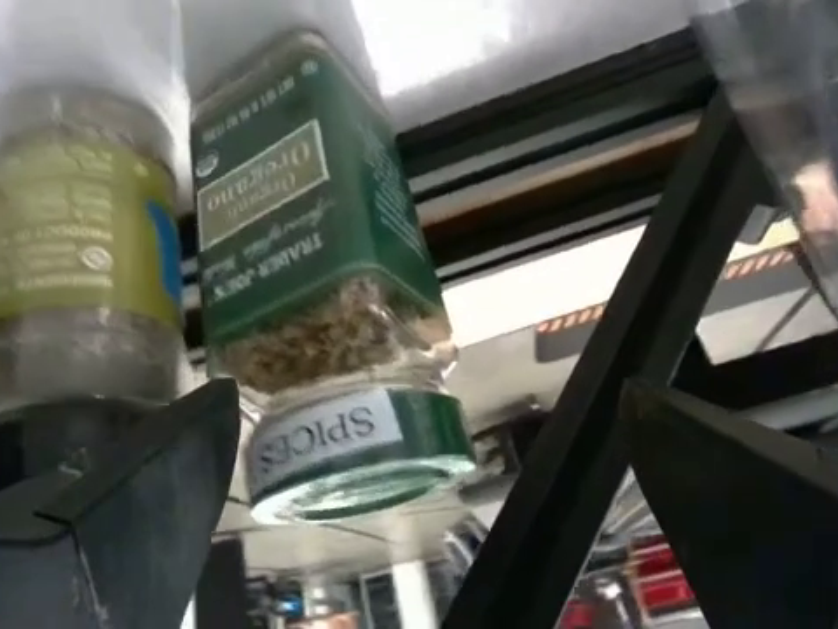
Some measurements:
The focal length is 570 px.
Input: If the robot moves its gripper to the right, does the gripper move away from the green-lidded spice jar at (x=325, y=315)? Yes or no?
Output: yes
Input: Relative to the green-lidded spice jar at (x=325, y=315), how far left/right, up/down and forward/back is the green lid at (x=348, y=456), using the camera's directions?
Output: right: 0.5 cm, down: 2.5 cm, back: 0.8 cm
